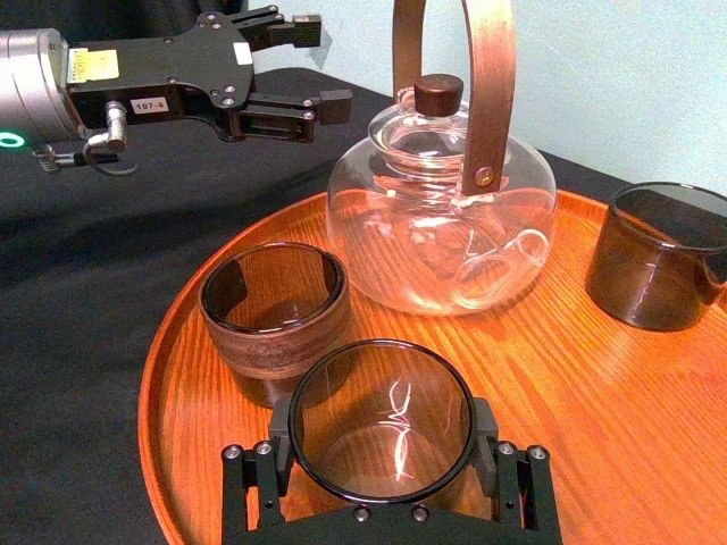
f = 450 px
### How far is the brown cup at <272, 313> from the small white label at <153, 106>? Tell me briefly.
roughly 134 millimeters

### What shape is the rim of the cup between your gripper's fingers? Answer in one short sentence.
The rim of the cup is round.

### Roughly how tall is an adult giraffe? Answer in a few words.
About five metres tall

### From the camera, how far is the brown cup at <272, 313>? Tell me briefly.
267 millimeters or so.

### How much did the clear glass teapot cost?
I can't tell the teapot's price from the photo.

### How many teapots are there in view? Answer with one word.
One

